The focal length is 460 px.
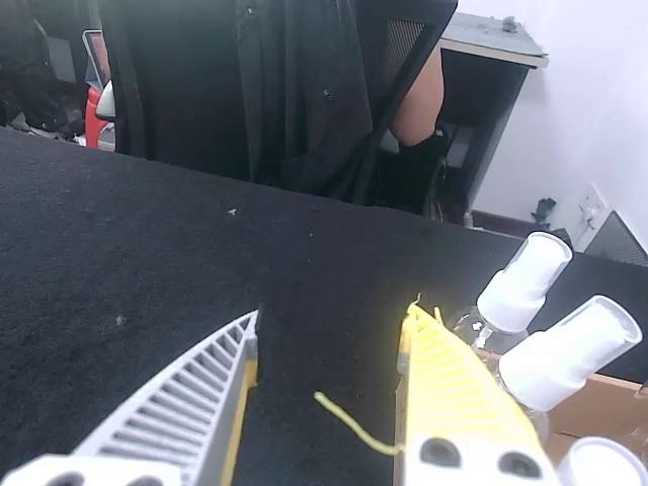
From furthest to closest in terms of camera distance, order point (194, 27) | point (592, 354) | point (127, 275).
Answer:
point (194, 27) → point (127, 275) → point (592, 354)

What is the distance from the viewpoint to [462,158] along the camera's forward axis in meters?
1.70

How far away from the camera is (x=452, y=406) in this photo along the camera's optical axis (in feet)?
0.29

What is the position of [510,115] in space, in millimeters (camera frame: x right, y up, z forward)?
(709, 436, 1653)

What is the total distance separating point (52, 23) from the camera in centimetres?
178.6

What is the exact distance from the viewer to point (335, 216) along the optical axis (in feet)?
1.48

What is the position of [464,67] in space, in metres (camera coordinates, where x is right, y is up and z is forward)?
(0.490, 0.552, 1.495)

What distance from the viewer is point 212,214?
424 millimetres

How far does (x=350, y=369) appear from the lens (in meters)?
0.30

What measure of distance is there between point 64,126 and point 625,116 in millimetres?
1978

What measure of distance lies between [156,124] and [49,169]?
0.25 metres

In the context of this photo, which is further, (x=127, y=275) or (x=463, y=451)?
(x=127, y=275)

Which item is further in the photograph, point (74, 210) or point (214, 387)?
point (74, 210)

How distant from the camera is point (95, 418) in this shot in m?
0.25

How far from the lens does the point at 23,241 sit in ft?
1.18

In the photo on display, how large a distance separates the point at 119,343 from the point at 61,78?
6.390 ft

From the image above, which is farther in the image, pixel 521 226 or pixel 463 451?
pixel 521 226

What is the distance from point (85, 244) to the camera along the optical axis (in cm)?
36.7

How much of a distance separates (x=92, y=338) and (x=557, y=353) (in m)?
0.27

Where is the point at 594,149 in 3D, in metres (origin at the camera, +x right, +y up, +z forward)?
(0.920, 0.289, 1.506)

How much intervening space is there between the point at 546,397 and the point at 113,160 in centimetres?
44.5

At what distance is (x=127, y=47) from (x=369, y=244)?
0.44 metres

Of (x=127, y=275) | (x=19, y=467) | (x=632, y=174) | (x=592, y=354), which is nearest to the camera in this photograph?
(x=592, y=354)
